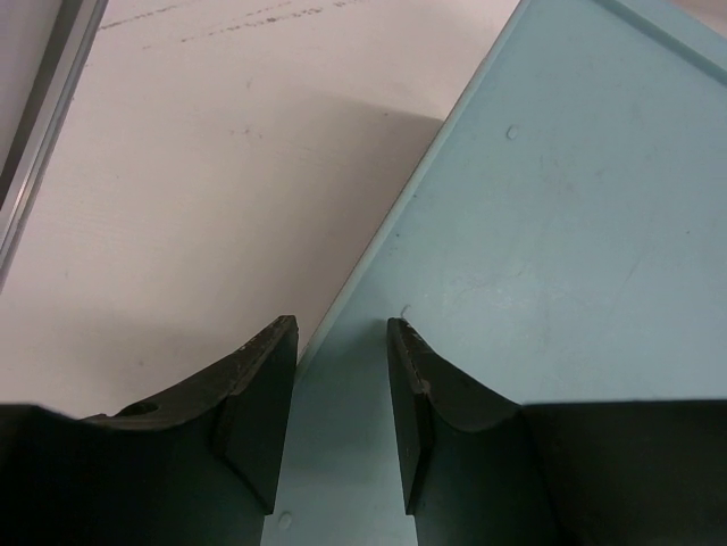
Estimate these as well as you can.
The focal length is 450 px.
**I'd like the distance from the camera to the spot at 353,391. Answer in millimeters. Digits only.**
147

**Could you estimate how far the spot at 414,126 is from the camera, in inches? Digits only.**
13.2

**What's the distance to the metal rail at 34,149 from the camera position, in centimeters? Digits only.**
32.7

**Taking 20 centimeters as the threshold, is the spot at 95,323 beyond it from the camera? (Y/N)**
Y

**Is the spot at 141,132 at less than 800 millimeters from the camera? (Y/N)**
Y

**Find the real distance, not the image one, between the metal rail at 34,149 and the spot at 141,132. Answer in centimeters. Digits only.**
8.8

